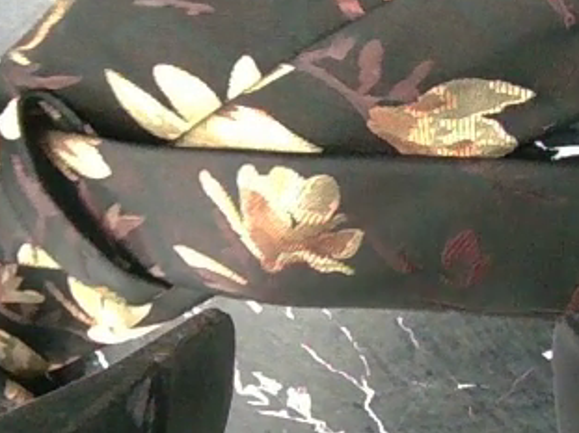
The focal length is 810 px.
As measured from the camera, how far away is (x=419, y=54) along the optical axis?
5.21 inches

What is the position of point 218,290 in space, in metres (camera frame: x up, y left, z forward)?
(-0.015, 0.013, 0.168)

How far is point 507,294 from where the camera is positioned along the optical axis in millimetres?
143

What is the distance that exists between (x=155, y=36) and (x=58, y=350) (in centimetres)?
10.0

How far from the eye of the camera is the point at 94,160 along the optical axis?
0.17 metres

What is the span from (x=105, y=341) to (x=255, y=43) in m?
0.10

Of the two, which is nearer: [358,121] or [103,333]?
[358,121]

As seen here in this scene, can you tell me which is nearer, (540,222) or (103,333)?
(540,222)

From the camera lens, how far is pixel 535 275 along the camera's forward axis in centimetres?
13.9

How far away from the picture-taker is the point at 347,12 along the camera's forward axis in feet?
0.45

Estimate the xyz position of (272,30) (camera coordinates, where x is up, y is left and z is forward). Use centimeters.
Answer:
(3.3, 0.2, 14.5)

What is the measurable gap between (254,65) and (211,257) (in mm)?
39

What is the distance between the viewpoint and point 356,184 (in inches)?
5.72

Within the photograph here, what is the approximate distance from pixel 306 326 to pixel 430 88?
7.6 centimetres

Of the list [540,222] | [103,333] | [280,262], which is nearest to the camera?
[540,222]

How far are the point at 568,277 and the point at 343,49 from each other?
0.06 meters

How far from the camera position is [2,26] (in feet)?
0.58

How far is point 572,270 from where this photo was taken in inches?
5.35

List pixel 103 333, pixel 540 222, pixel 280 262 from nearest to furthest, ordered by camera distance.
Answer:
pixel 540 222 < pixel 280 262 < pixel 103 333

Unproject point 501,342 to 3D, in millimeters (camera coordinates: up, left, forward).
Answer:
(-27, -46, 168)

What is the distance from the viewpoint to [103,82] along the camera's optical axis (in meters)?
0.17

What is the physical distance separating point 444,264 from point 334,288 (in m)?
0.02

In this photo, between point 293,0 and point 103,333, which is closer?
point 293,0
